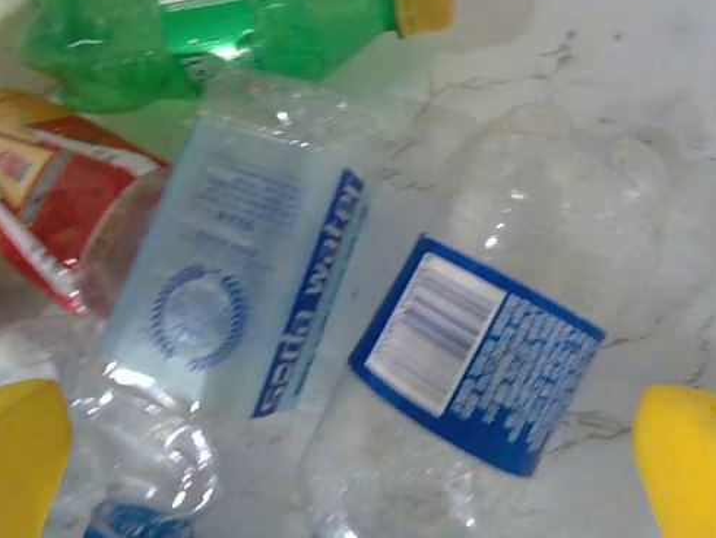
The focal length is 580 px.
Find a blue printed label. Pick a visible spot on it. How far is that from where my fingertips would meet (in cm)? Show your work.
Where the fingertips would meet: pixel (351, 414), depth ≈ 9.3 cm
Blue printed label: pixel (466, 348), depth ≈ 13.6 cm
Ahead = object depth - fingertip depth = 13.6 - 9.3 = 4.3 cm
Right of the fingertips ≈ 2.8 cm
Down from the fingertips ≈ 0.1 cm
Distance = √(ahead² + right² + down²) = √(4.3² + 2.8² + 0.1²) = 5.1 cm
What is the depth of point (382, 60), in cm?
22.9
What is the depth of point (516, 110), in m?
0.208
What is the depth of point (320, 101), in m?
0.178
